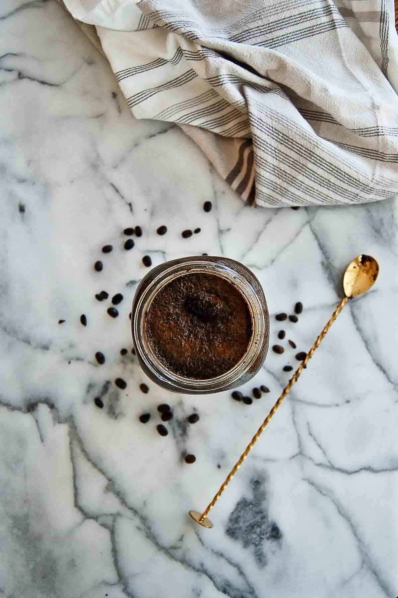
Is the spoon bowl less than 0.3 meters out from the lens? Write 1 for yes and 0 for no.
0
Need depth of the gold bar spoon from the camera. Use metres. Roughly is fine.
0.65 meters.
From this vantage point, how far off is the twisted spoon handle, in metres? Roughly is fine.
0.63 meters.
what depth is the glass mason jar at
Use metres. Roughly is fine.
0.59 meters.
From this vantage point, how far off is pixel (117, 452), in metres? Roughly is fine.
0.64 meters.
